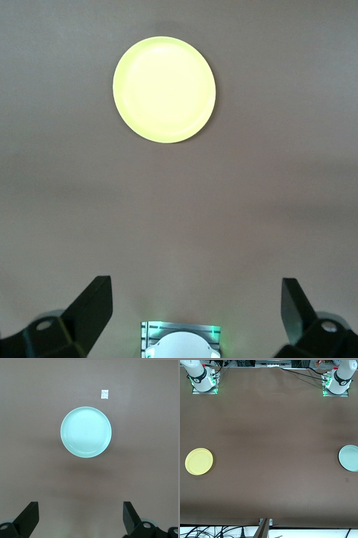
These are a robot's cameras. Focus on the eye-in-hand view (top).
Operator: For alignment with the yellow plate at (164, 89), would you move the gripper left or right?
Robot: left
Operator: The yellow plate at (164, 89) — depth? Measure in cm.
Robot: 53.6 centimetres
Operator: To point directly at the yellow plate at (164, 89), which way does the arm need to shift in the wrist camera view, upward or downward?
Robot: up
